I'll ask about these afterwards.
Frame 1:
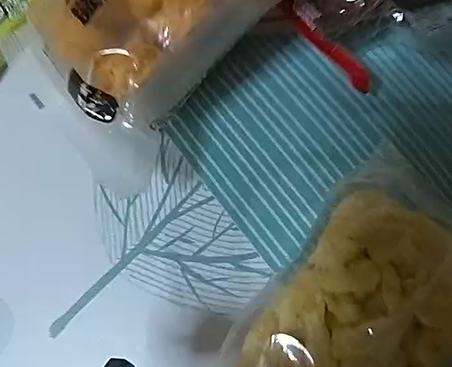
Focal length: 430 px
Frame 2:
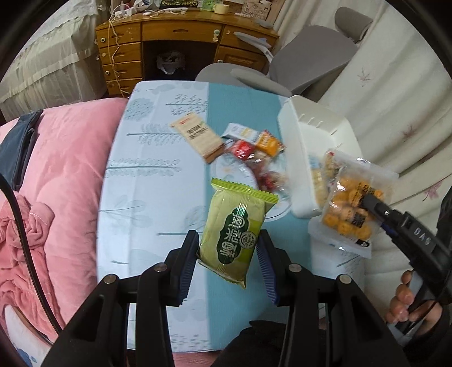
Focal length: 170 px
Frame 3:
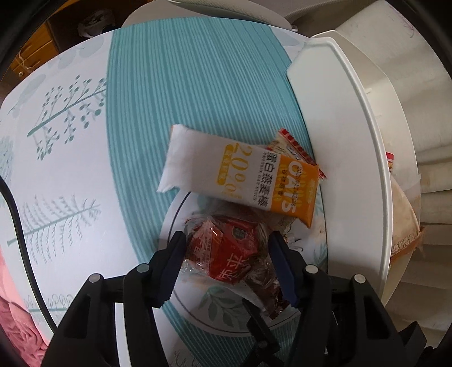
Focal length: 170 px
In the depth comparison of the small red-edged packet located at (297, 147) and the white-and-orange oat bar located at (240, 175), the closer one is the white-and-orange oat bar.
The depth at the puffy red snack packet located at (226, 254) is 3.8 in.
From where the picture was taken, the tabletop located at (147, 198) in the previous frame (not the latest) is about 12.0 in away.
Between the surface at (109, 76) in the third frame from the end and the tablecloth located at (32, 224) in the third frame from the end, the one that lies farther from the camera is the tablecloth located at (32, 224) in the third frame from the end.
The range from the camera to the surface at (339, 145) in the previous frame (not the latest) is 18.7 in.
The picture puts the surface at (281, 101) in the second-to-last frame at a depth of 19.8 in.
